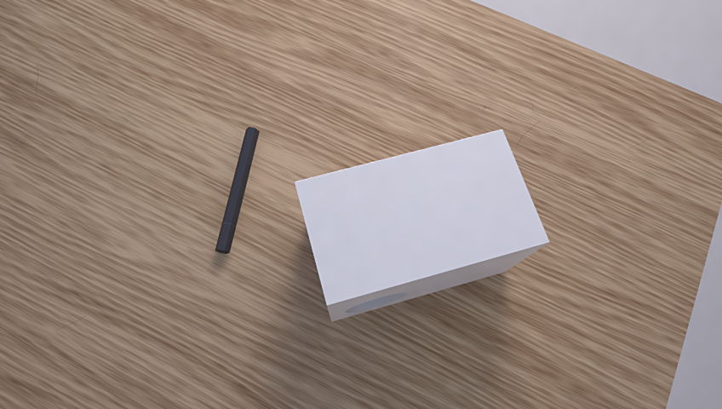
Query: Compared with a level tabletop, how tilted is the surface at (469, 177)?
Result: 0°
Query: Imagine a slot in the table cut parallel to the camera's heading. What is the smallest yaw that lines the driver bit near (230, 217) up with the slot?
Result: 5°
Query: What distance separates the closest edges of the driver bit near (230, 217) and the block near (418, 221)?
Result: 1.5 inches
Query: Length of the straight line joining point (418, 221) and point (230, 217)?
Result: 4.5 inches
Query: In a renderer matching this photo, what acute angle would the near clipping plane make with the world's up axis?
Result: 71°
